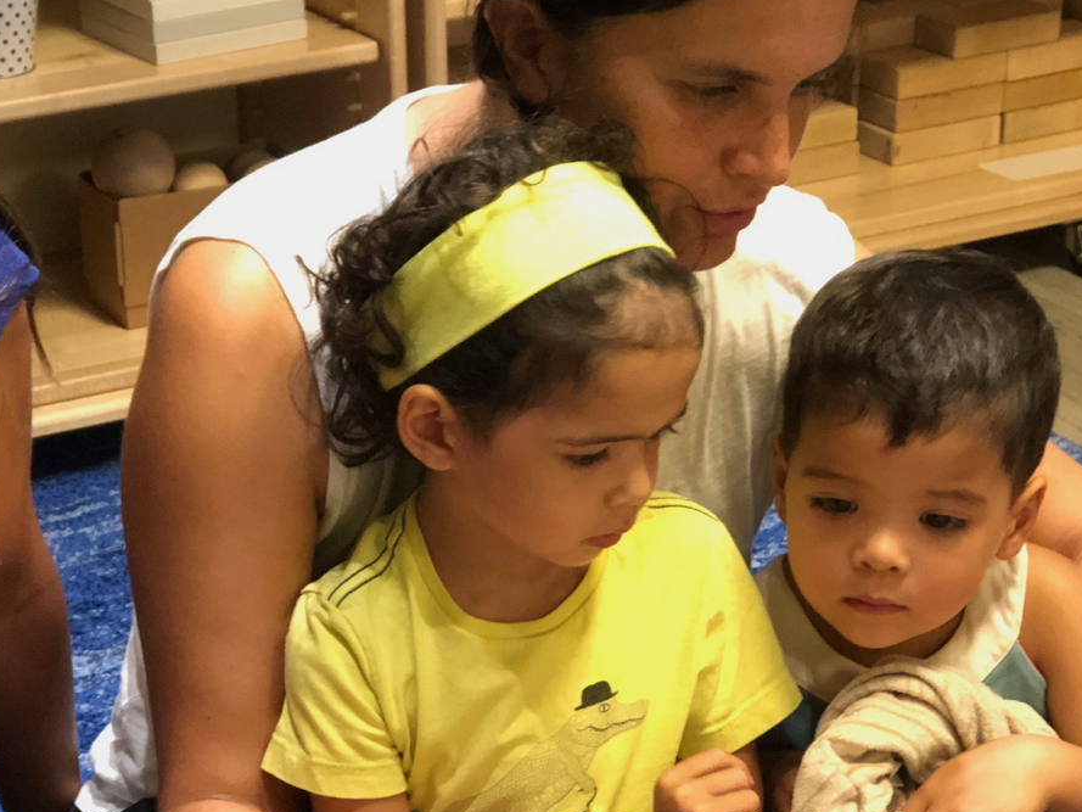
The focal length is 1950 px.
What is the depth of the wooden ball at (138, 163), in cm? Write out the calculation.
Edges: (91, 163), (175, 163)
Real size ≈ 10.4 cm
Size in pixels = 175 - 91 = 84 px
Distance from the camera = focal length * real size / size in pixels = 1950 * 10.4 / 84 = 241.4 cm
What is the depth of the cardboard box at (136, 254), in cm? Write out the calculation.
Edges: (225, 184), (118, 324)
Real size ≈ 21.8 cm
Size in pixels = sqrt((225 - 118)^2 + (324 - 184)^2) = 176 px
Distance from the camera = focal length * real size / size in pixels = 1950 * 21.8 / 176 = 241.5 cm
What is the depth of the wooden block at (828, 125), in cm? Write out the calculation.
Edges: (803, 133), (857, 133)
Real size ≈ 8.1 cm
Size in pixels = 857 - 803 = 54 px
Distance from the camera = focal length * real size / size in pixels = 1950 * 8.1 / 54 = 292.5 cm
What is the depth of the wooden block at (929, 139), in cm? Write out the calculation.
Edges: (859, 144), (1001, 137)
Real size ≈ 21.7 cm
Size in pixels = sqrt((1001 - 859)^2 + (144 - 137)^2) = 142 px
Distance from the camera = focal length * real size / size in pixels = 1950 * 21.7 / 142 = 298.0 cm
